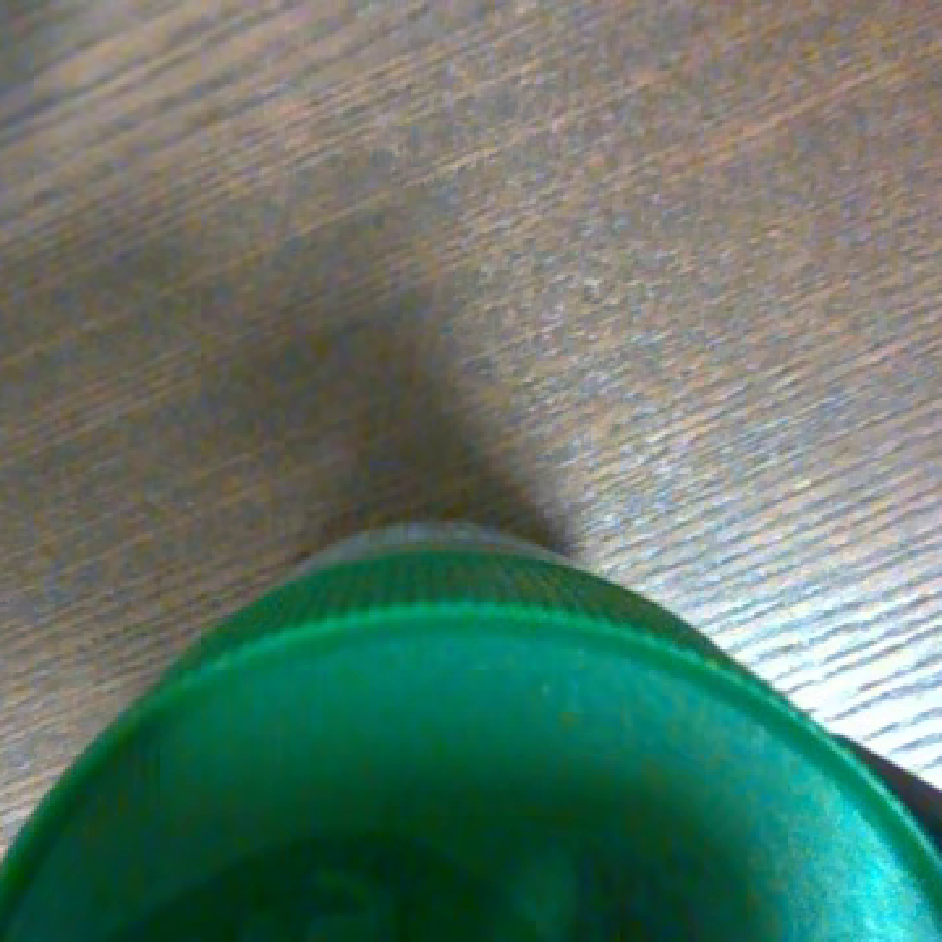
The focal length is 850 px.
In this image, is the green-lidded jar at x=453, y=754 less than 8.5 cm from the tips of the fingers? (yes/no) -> Yes.
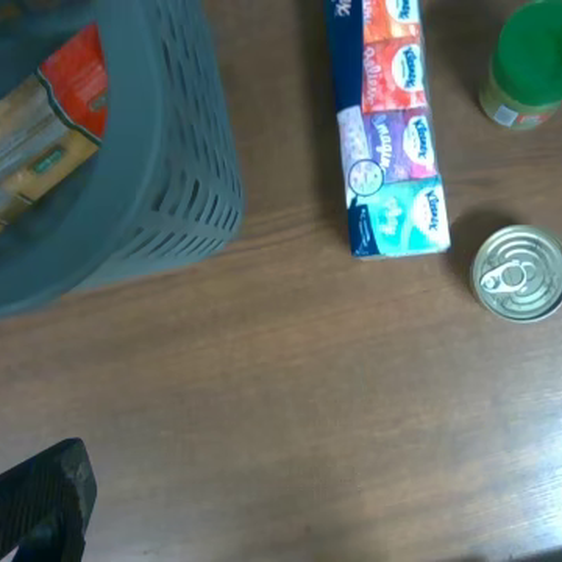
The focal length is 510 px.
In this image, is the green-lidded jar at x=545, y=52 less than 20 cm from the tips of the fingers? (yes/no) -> No.
